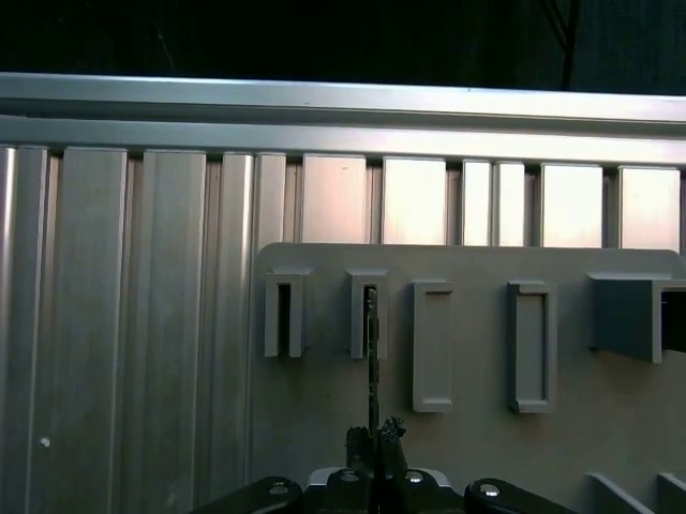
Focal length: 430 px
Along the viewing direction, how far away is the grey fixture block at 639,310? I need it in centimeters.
Around 17.4 cm
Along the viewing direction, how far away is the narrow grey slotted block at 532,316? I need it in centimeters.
Around 19.5 cm
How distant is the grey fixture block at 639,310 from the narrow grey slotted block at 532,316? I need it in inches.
Around 1.6 in
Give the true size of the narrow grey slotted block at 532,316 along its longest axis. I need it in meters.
Around 0.059 m
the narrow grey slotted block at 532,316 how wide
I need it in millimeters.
Around 21 mm
